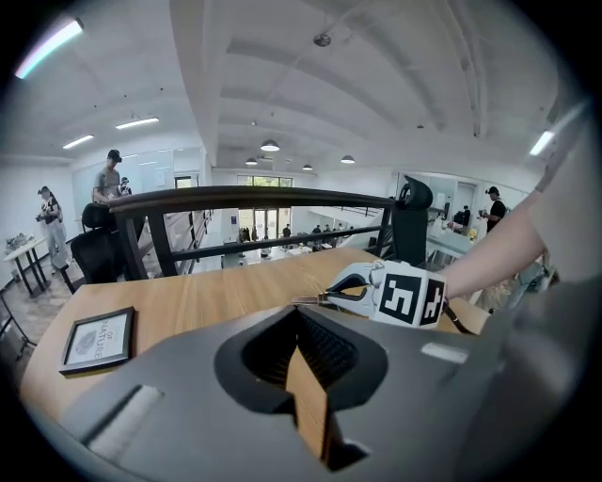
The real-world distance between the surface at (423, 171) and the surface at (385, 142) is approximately 6.2 feet.
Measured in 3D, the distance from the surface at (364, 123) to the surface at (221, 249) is 19.7 feet.
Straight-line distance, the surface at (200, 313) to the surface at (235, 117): 18.2 feet.
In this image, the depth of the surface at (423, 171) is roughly 12.5 feet.
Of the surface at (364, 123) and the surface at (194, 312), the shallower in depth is the surface at (194, 312).
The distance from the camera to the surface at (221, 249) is 1.7 feet.
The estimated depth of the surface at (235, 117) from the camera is 11.7 feet.
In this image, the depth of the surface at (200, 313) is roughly 0.8 feet.
